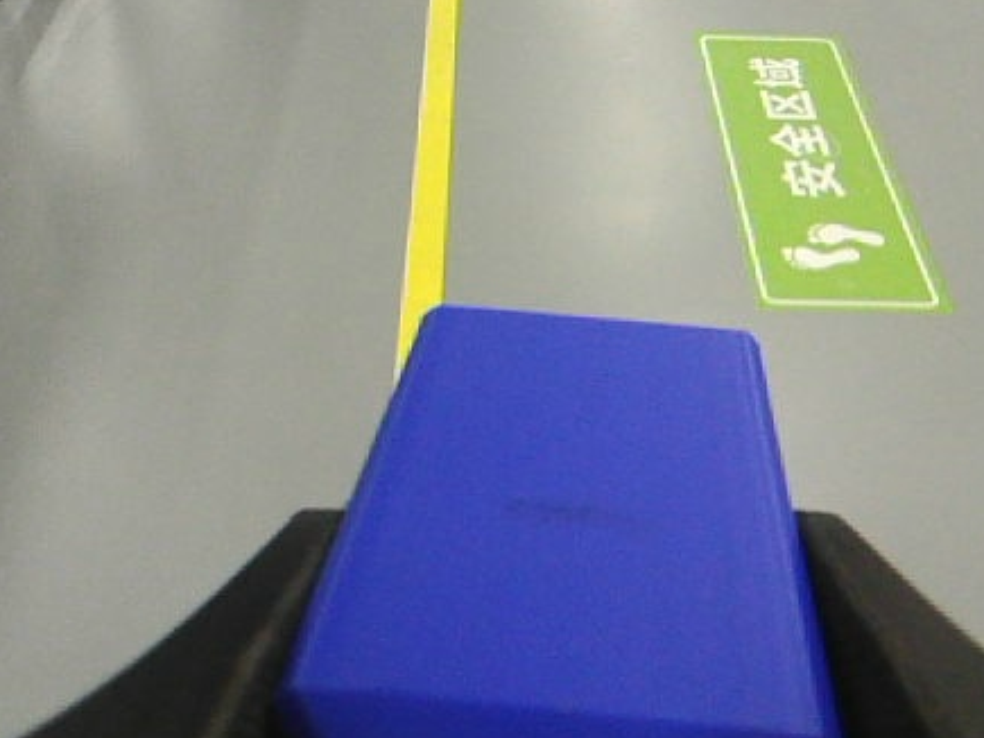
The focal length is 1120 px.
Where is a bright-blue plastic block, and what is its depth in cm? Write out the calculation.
Pixel: (555, 689)
Edge pixels: (314, 596), (810, 605)
Size in the image = √((810 - 314)² + (605 - 596)²) = 496 px
True size ≈ 4.5 cm
Distance from the camera = focal length · true size / size in the image = 1120 · 4.5 / 496 = 10.2 cm
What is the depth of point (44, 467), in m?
1.340
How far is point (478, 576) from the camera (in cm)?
10.5
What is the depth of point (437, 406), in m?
0.133
